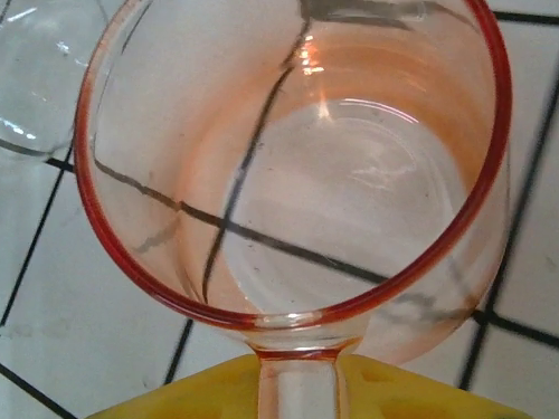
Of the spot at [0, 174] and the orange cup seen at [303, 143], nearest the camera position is the orange cup seen at [303, 143].
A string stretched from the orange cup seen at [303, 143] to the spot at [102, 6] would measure 15 cm.
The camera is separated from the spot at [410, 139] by 15 cm.
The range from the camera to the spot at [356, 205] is 16 cm.
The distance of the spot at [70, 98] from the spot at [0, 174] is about 6 cm.
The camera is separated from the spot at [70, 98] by 23 cm.
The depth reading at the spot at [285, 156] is 17 cm.
